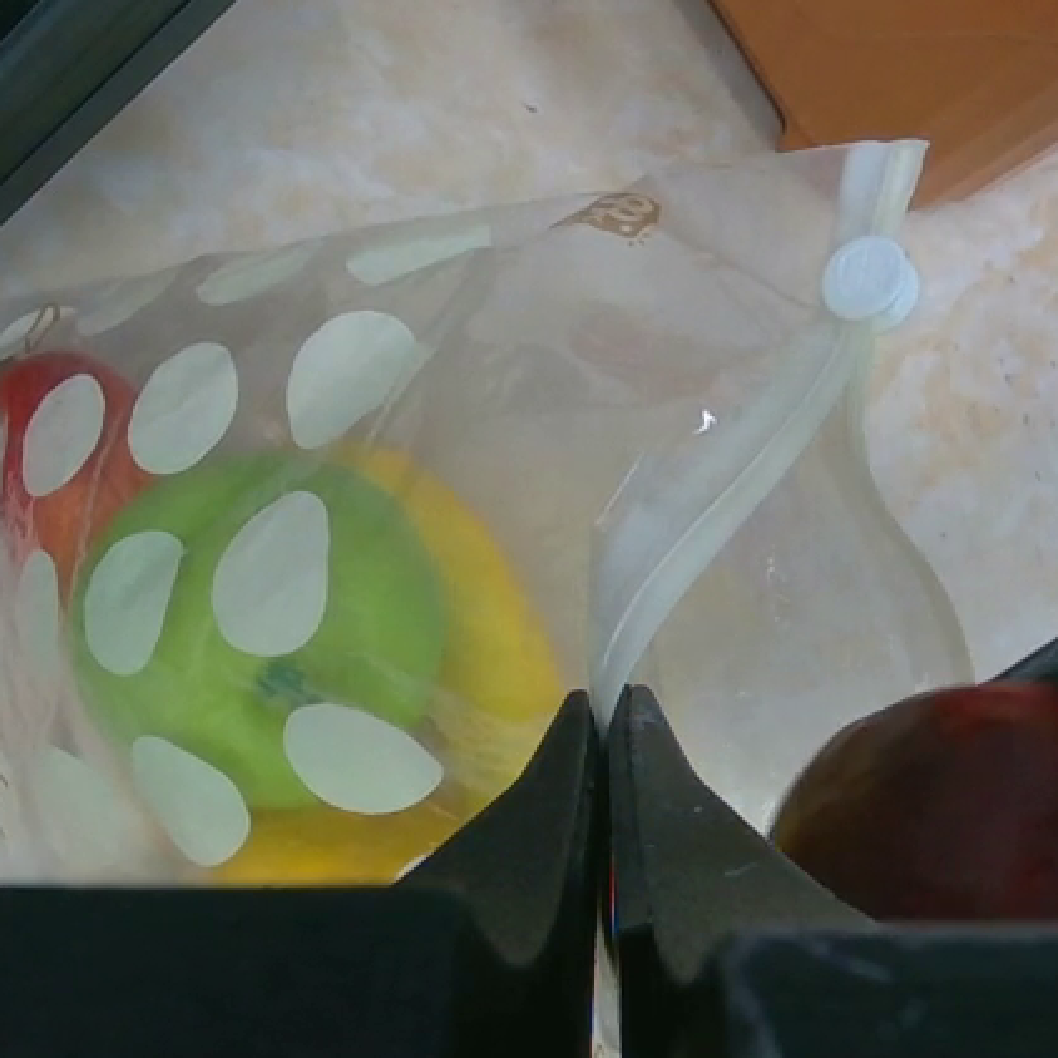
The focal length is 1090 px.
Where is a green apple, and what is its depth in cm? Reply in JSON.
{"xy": [259, 628], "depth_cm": 21.0}
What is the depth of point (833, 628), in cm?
39.8
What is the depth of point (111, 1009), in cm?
3.1
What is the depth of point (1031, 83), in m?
0.314
